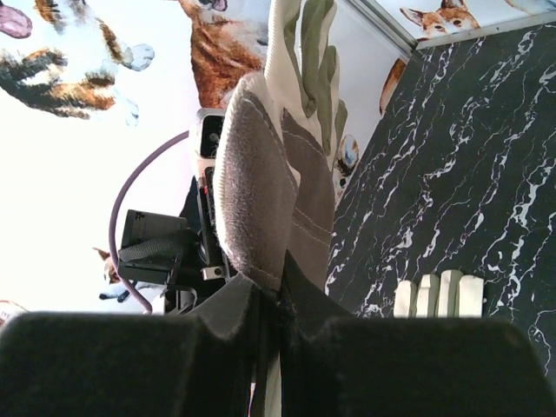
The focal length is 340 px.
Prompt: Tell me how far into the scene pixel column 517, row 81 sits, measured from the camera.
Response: 0.551 m

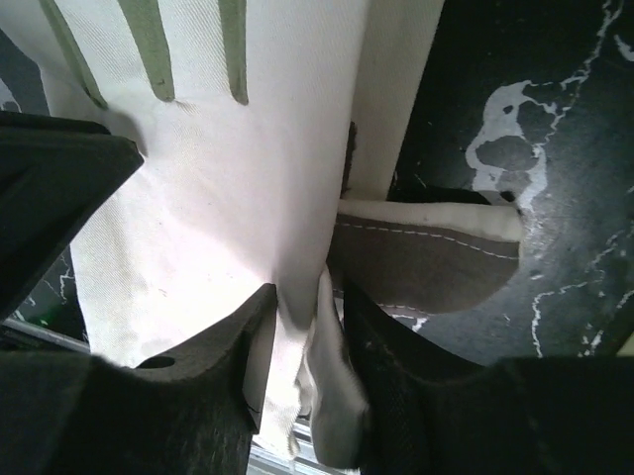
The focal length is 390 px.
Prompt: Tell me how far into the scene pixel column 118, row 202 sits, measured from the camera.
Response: 0.163 m

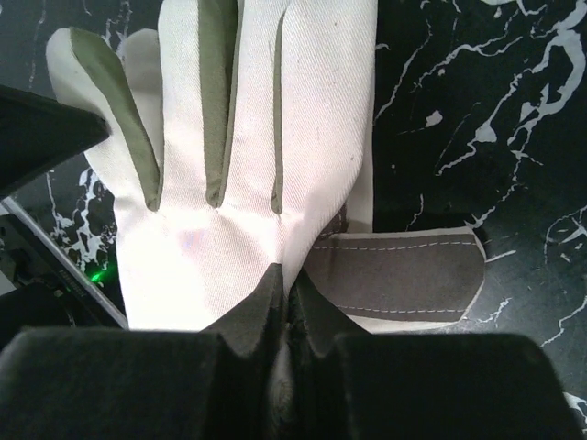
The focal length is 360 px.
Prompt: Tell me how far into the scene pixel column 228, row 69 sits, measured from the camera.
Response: 0.147 m

